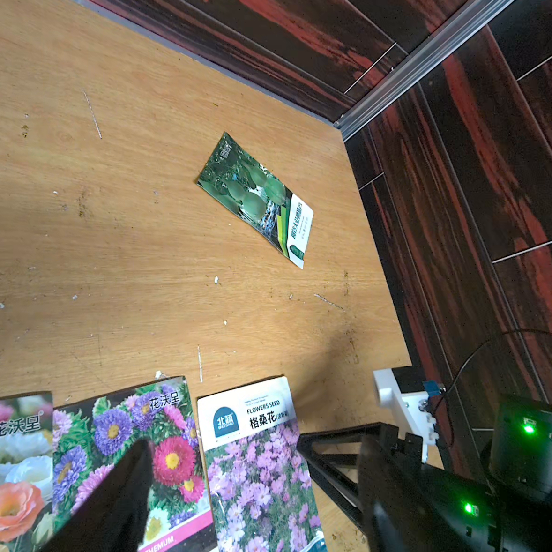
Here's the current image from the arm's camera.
fingers-to-gourd seed packet near (239, 182) vertical offset, tool frame = Up by 0.3 centimetres
side shift to align with the gourd seed packet near (239, 182) = Left by 1.2 centimetres
TCP approach offset of the gourd seed packet near (239, 182) = 35.7 centimetres
